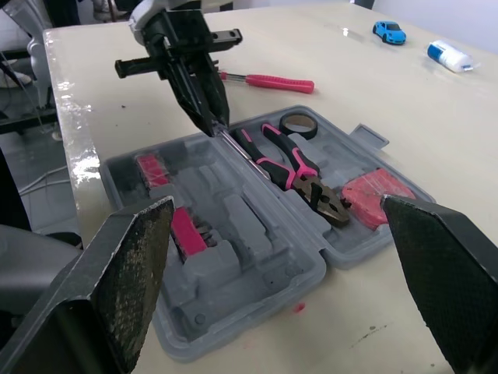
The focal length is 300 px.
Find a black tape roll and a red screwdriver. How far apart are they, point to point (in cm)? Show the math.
Black tape roll: pixel (299, 124), depth: about 35.5 cm
Red screwdriver: pixel (253, 79), depth: about 44.8 cm
Offset across the image: about 10.0 cm
Depth offset = 44.8 - 35.5 = 9.3 cm
Distance = sqrt(offset across the image^2 + depth offset^2) = sqrt(10.0^2 + 9.3^2) = 13.7 cm
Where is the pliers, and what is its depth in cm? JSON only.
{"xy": [301, 178], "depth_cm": 28.5}
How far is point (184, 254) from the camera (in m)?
0.22
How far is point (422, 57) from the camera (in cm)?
60.3
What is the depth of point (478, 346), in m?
0.06
